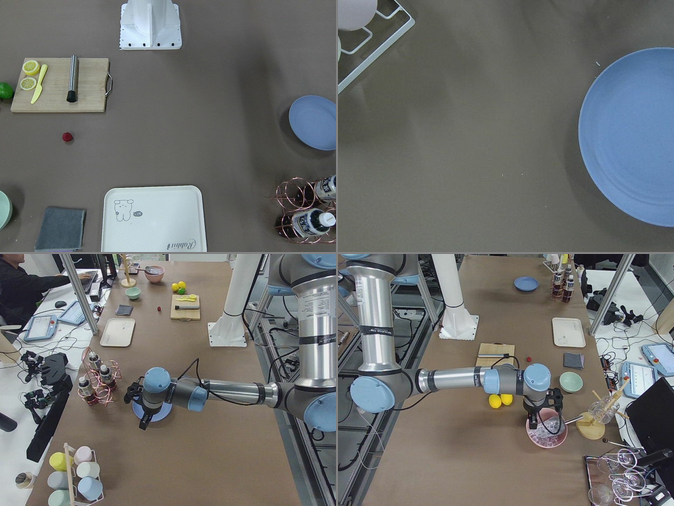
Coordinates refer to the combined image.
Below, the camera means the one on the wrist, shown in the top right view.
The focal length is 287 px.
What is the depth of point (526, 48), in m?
0.41
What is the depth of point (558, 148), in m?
0.39
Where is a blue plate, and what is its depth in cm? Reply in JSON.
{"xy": [657, 141], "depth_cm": 38.5}
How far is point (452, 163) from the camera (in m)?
0.39
